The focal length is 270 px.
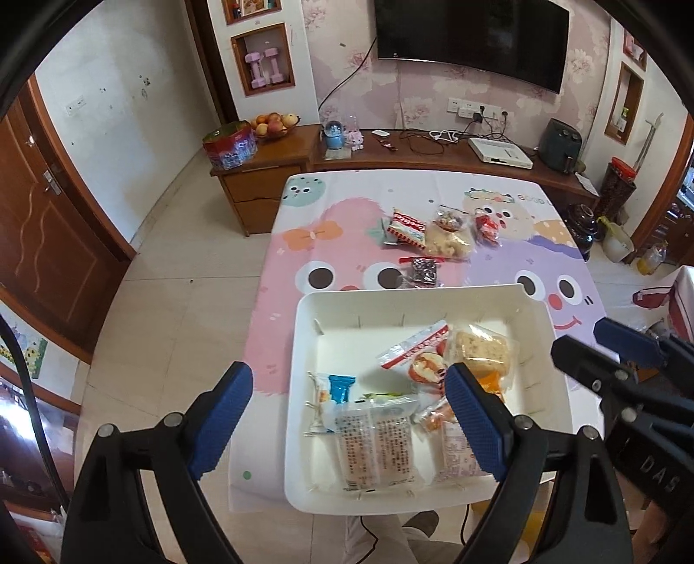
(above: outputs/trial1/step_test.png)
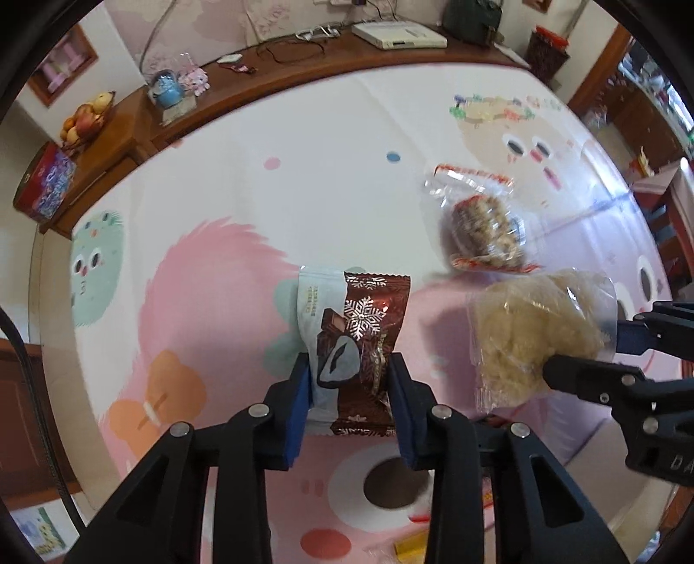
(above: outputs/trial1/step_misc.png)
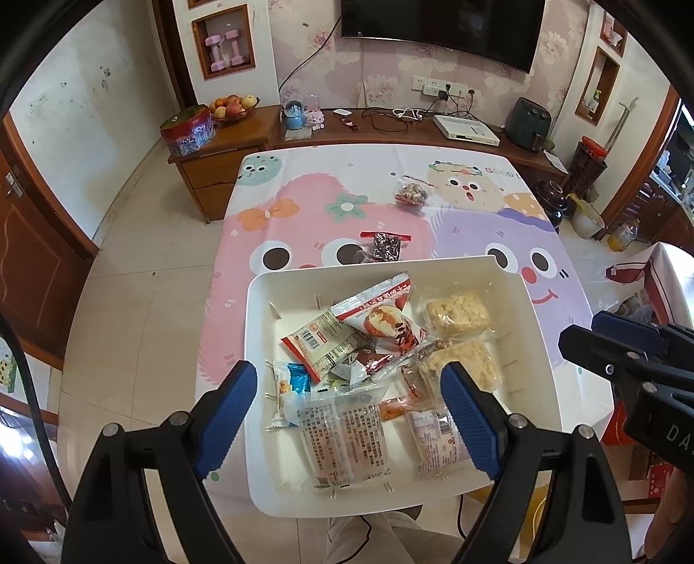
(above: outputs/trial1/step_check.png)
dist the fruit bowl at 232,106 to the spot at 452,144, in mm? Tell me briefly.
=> Around 1060 millimetres, point to point.
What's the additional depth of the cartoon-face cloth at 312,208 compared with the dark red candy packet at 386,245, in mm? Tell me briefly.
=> 66 millimetres, approximately.
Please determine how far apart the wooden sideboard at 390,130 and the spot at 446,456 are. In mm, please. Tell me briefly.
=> Close to 1331 millimetres.
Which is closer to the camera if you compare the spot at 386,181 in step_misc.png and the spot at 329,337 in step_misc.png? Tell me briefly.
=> The spot at 329,337 in step_misc.png is the nearer one.
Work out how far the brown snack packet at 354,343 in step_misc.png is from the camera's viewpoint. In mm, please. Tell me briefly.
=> 112 millimetres.
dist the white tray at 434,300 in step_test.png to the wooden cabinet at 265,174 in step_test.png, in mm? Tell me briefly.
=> That's roughly 1060 millimetres.
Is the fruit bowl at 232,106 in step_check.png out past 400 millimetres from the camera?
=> yes
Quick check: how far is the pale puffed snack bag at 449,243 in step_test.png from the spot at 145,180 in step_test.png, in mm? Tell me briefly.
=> Just about 2289 millimetres.
